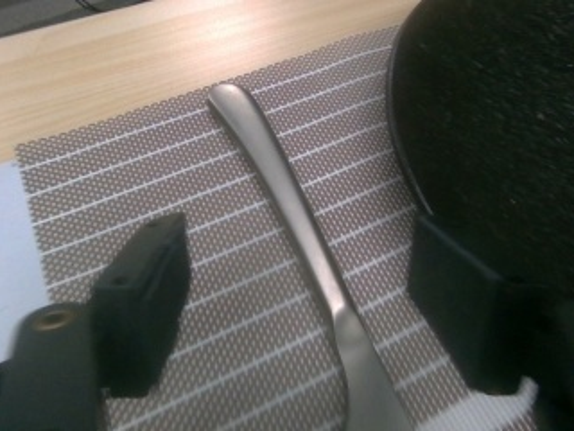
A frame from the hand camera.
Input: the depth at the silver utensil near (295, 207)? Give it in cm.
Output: It's roughly 14.4 cm from the lens.
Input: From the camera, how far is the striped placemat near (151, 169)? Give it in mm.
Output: Maybe 148 mm.
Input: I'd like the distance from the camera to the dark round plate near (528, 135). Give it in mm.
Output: Around 158 mm.
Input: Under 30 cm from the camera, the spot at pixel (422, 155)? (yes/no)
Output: yes
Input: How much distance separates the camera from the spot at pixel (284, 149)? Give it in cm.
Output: The spot at pixel (284, 149) sits about 15.8 cm away.
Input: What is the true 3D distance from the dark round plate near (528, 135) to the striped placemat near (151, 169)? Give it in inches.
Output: 5.8 in or so.
